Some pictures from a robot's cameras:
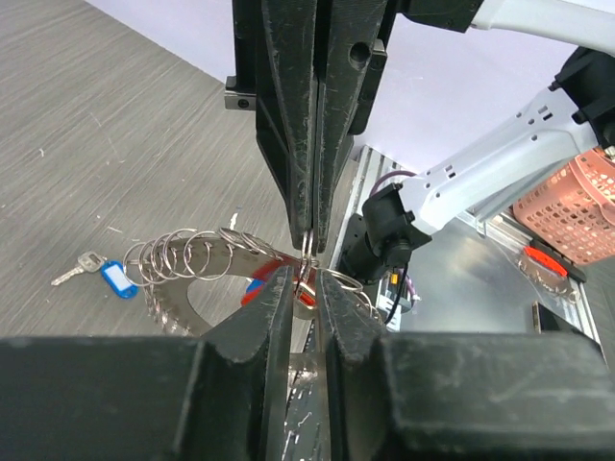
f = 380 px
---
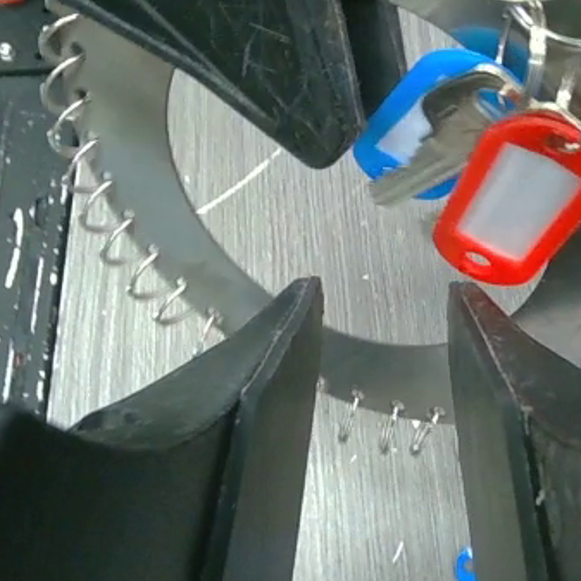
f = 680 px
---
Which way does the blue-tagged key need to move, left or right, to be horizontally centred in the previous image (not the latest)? right
